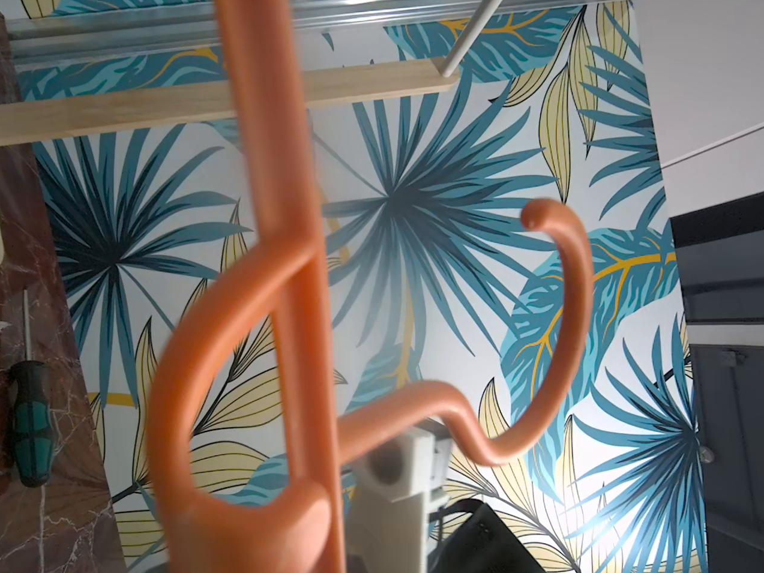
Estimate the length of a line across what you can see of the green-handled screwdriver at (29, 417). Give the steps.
Real size: about 17.1 cm
Edges: (23, 301), (34, 486)
Size in pixels = sqrt((34 - 23)^2 + (486 - 301)^2) = 185 px
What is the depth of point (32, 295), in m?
0.419
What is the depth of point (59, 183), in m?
0.549
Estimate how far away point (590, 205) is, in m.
0.664
